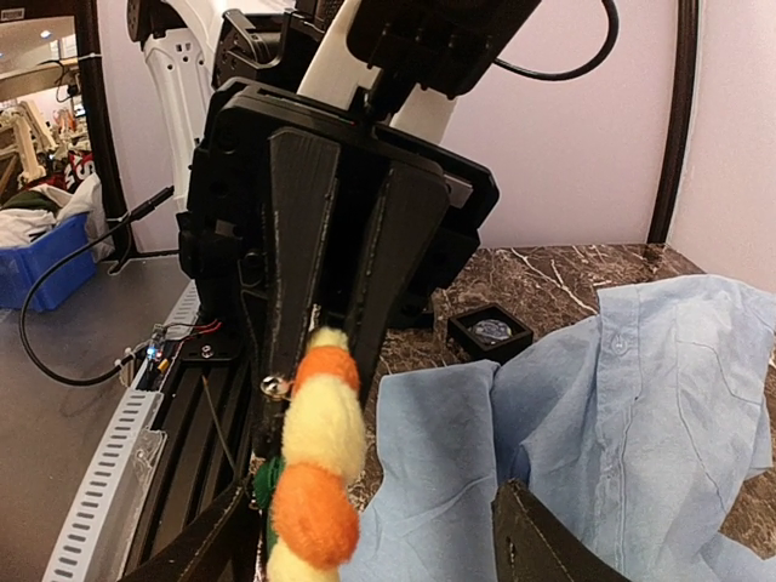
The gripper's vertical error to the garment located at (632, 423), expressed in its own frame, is 2.0 in down.
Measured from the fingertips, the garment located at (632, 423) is 6.2 in away.
